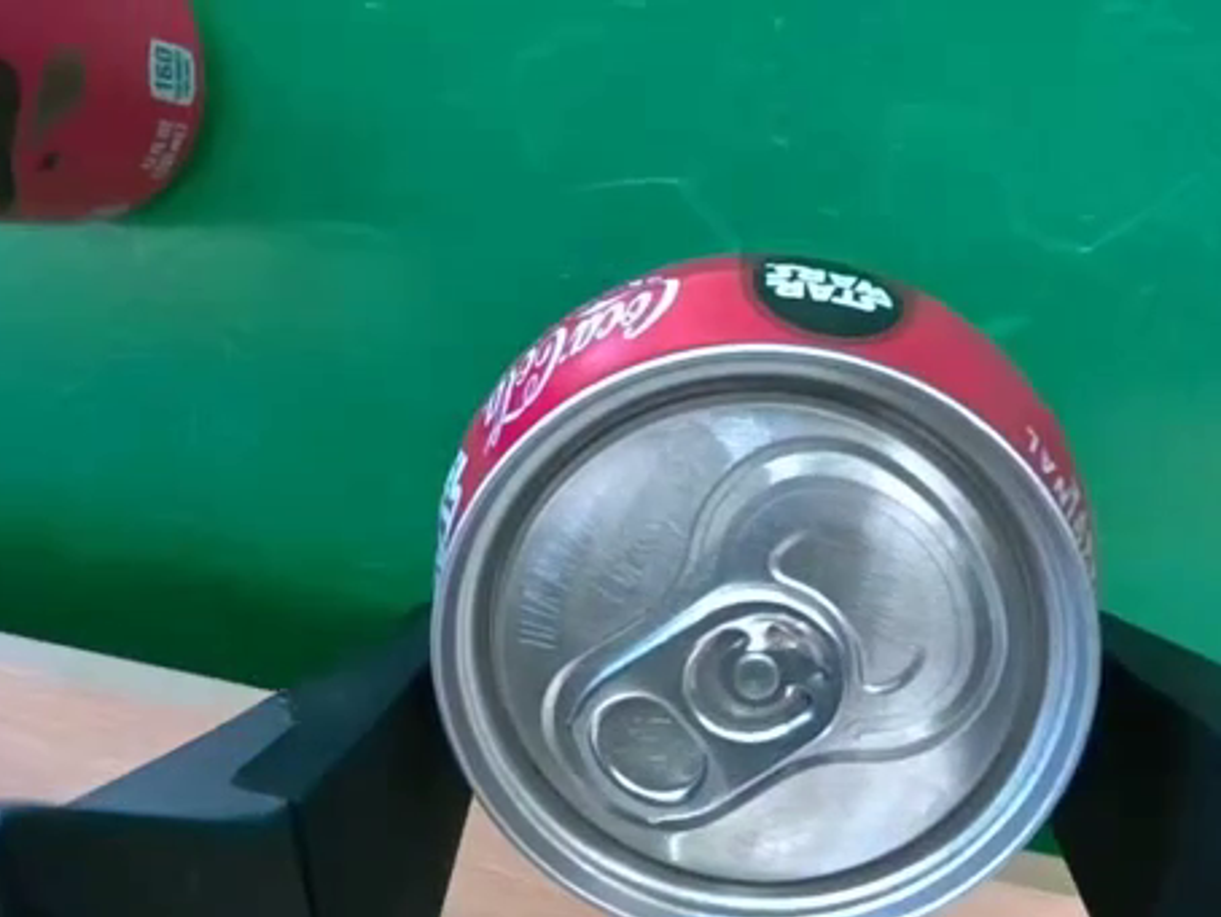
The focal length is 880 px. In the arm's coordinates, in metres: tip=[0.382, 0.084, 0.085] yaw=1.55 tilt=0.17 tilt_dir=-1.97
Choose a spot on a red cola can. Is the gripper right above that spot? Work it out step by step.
Red cola can: at (770, 646)
Where the gripper would land: (770, 632)
Gap right in the image ≈ 0.002 m
Gap up in the image ≈ 0.015 m
Image right, in the arm's axes = (cos(yaw), sin(yaw)) = (cos(1.55), sin(1.55)) = (0.021, 1.000)
Image up, in the arm's axes = (-sin(yaw), cos(yaw)) = (-1.000, 0.021)
Move = gap right * image right + gap up * image up = 0.002 * (0.021, 1.000) + 0.015 * (-1.000, 0.021) = (-0.015, 0.002) m
Goal = tip + move = (0.382, 0.084) + (-0.015, 0.002) = (0.367, 0.086) m
Length of the move = sqrt((-0.015)^2 + 0.002^2) = 0.015 m
Lined up (within 0.02 m)? 0.015 < 0.02, so yes
